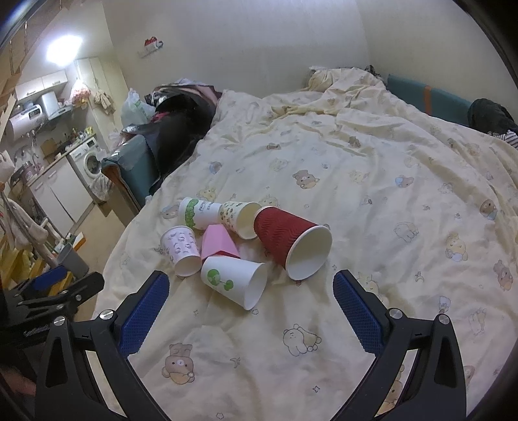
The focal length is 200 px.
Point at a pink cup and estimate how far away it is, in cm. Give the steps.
Location: (219, 241)
Edge pixels: (201, 243), (233, 240)
Apparent size = √((233 − 201)² + (243 − 240)²) = 32 px
Physical size ≈ 5.4 cm
Distance from the camera = focal length × physical size ÷ apparent size = 200 × 5.4 ÷ 32 = 33.8 cm
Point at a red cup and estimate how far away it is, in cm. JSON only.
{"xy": [291, 243], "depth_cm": 25.0}
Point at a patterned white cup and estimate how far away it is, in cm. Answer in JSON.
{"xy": [181, 248], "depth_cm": 31.7}
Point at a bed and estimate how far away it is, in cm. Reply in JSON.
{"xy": [405, 201], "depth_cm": 32.1}
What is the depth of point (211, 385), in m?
0.189
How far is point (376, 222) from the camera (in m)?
0.307
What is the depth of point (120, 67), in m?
1.080
